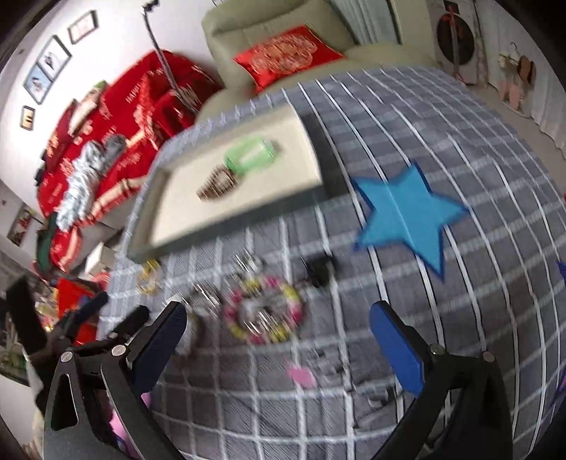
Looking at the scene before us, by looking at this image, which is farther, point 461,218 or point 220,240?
point 220,240

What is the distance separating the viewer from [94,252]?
1.277m

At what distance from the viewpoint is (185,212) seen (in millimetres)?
294

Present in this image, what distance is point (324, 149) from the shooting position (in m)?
0.254

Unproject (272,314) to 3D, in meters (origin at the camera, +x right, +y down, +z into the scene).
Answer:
(-0.004, 0.062, 0.179)

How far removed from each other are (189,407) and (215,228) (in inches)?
7.41

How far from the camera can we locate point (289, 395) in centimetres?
13.8

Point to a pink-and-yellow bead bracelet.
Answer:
(265, 315)

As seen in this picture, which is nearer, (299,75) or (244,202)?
(244,202)

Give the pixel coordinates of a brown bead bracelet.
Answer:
(216, 185)

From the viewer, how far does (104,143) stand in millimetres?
1198

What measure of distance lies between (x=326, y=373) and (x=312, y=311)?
5.2cm

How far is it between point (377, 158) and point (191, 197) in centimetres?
26.2

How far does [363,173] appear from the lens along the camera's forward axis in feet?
0.701

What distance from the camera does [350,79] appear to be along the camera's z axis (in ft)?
1.114

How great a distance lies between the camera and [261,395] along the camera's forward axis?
0.146 meters

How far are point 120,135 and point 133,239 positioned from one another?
59.73 inches

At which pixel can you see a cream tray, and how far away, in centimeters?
(226,227), 21.5 centimeters

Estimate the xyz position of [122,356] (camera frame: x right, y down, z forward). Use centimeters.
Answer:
(-5.7, 4.2, 5.7)

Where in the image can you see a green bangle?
(249,157)

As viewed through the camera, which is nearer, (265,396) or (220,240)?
(265,396)
